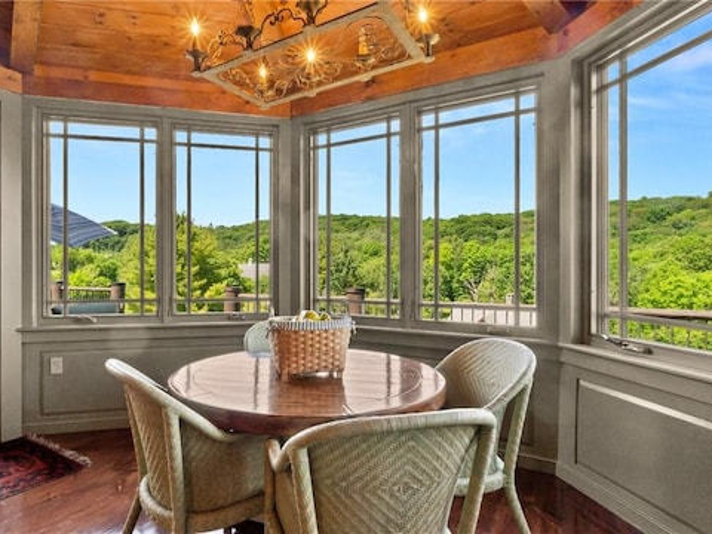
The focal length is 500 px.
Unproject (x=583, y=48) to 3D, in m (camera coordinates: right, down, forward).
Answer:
(1.18, -1.15, 2.75)

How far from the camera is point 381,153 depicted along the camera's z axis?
142 inches

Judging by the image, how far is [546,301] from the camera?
2.99m

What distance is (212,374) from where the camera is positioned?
2.02m

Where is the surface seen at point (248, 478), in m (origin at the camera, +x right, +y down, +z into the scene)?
(-0.35, 0.69, 1.62)

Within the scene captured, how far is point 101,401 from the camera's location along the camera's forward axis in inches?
135

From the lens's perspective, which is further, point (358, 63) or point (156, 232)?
point (156, 232)

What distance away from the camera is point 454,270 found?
3365mm

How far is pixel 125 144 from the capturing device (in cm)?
357

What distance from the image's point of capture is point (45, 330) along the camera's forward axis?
129 inches

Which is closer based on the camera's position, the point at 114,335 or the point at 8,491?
the point at 8,491

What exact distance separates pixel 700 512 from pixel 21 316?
3.84 metres

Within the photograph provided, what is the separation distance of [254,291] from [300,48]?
202 cm

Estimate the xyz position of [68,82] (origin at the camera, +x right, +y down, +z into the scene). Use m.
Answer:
(-1.99, -1.28, 3.35)

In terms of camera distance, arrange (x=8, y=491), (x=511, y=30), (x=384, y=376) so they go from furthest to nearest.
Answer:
(x=511, y=30)
(x=8, y=491)
(x=384, y=376)

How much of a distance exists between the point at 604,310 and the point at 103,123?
3448 millimetres

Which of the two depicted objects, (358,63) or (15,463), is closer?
(358,63)

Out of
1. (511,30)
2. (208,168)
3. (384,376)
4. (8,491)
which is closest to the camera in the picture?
(384,376)

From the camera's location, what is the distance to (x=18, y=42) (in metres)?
3.00

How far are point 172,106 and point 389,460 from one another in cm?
324

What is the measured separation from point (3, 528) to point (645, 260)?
10.5 feet

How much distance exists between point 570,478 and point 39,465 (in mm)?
2986

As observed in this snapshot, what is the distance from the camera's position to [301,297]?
12.6ft
